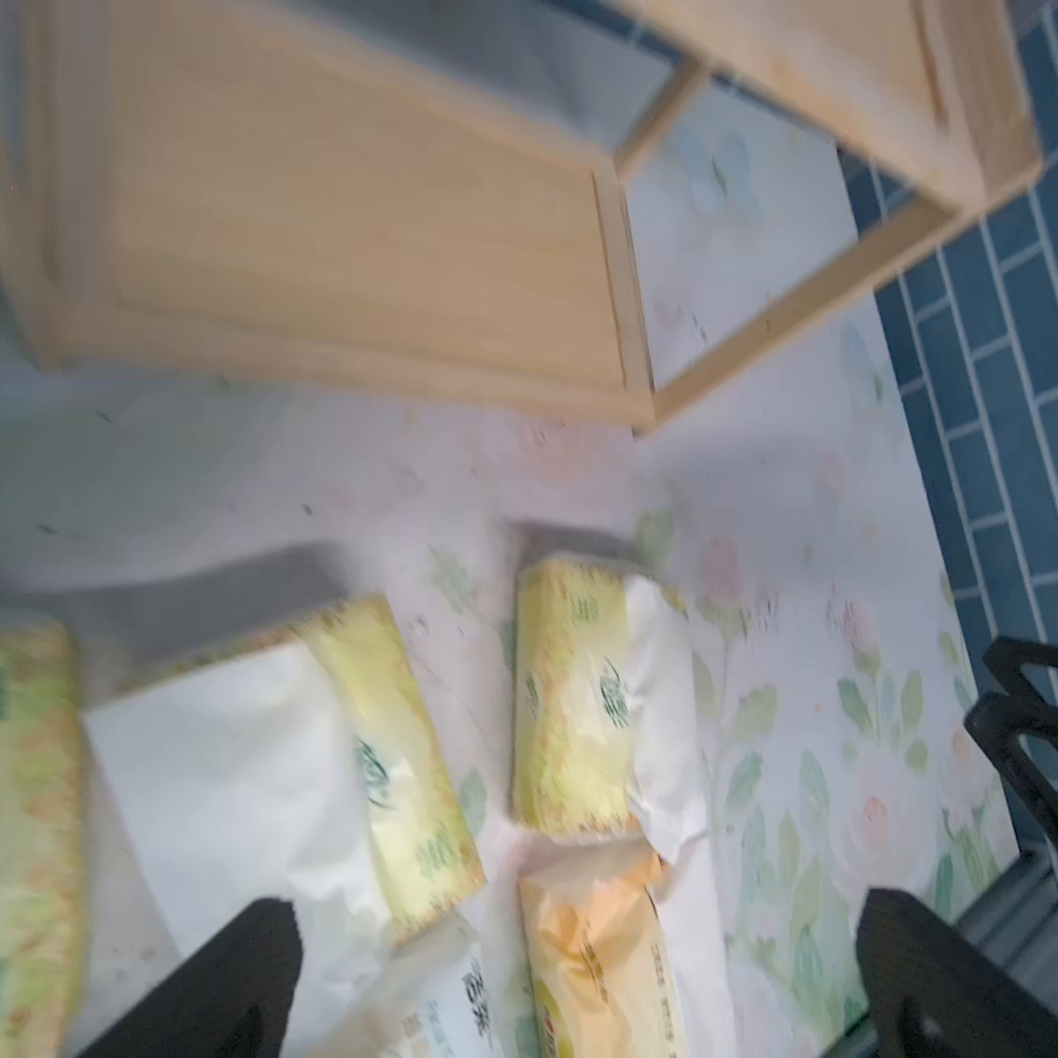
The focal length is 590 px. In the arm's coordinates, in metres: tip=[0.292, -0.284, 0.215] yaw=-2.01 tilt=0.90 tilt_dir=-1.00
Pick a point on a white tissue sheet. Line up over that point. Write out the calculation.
White tissue sheet: pixel (223, 751)
Where the gripper would land: (349, 809)
Gap right in the image ≈ -0.043 m
Gap up in the image ≈ 0.021 m
Image right, in the arm's axes = (cos(yaw), sin(yaw)) = (cos(-2.01), sin(-2.01)) = (-0.425, -0.905)
Image up, in the arm's axes = (-sin(yaw), cos(yaw)) = (0.905, -0.425)
Move = gap right × image right + gap up × image up = -0.043 × (-0.425, -0.905) + 0.021 × (0.905, -0.425) = (0.037, 0.030) m
Target = tip + move = (0.292, -0.284) + (0.037, 0.030) = (0.329, -0.254) m
Distance to move = √(0.037² + 0.030²) = 0.048 m
Lined up to begin with (within 0.02 m)? 0.048 ≥ 0.02, so no
